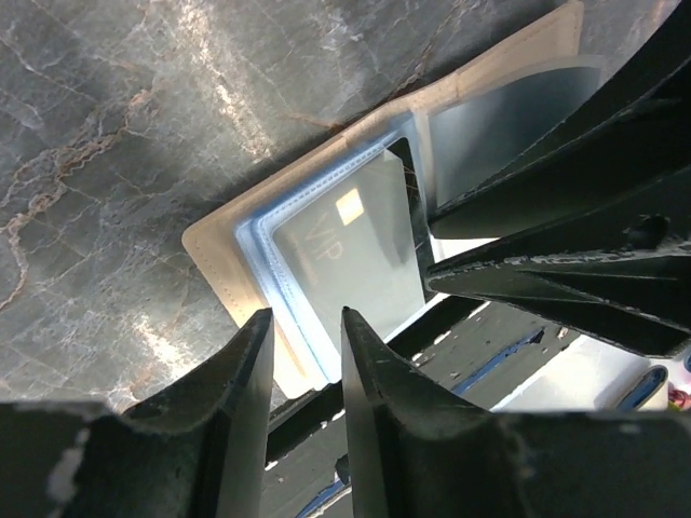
Query: How much space is there between your fingertips and the tan leather, in centimeters?
Result: 13.3cm.
